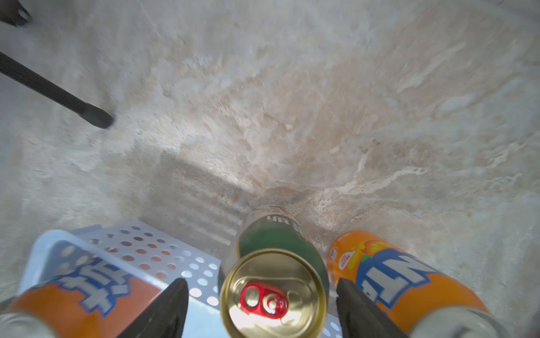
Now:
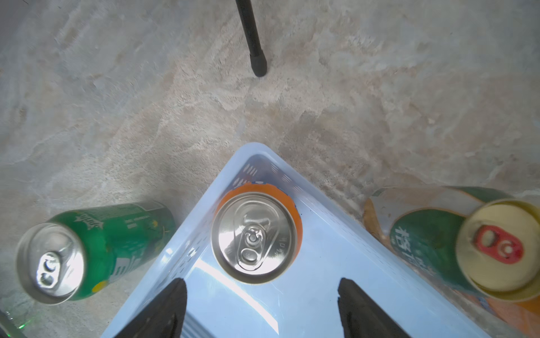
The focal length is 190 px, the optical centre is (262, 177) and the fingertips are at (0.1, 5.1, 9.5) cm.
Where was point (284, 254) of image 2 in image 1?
out of view
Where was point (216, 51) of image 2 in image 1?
[58, 112]
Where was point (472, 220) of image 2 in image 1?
[232, 280]
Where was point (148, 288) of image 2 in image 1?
out of view
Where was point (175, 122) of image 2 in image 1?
[37, 198]
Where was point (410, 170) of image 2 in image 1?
[281, 182]
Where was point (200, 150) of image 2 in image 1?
[71, 220]
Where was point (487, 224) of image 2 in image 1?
[251, 280]
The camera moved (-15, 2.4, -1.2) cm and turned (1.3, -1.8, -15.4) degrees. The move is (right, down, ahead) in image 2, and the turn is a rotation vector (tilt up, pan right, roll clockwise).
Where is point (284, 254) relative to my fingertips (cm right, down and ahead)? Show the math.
Same point in image 1: out of view, so can't triangulate
Depth by eye ≈ 12.1 cm
Right of the camera ≈ 1.4 cm
Down from the camera ≈ 4.5 cm
From the fingertips = (right, down, depth) - fingertips = (1.4, 4.5, 12.1) - (0.1, 5.1, 9.5) = (1.3, -0.6, 2.6) cm
Between the fingers? no
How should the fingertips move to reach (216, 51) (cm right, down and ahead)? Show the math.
Same point in image 1: (58, 112)
Lens distortion: small
With the camera's turn undone = (58, 112) rotated by (-1.3, 1.8, 15.4) degrees = (95, 70)
Parallax in x = 95 - 216 = -121 px
Pixels from centre = 95 - 262 = -167 px
Depth = (focal length × move right - pixels from centre × move ahead) / parallax = (190 × (-15) - (-167) × (-1.2)) / (-121) = (-2850 - 200.4) / (-121) = -3050.4 / (-121) = 25.2 cm
Right of the camera ≈ -6.1 cm
Down from the camera ≈ -15.6 cm
From the fingertips = (right, down, depth) - fingertips = (-6.1, -15.6, 25.2) - (0.1, 5.1, 9.5) = (-6.2, -20.7, 15.7) cm
Between the fingers? no
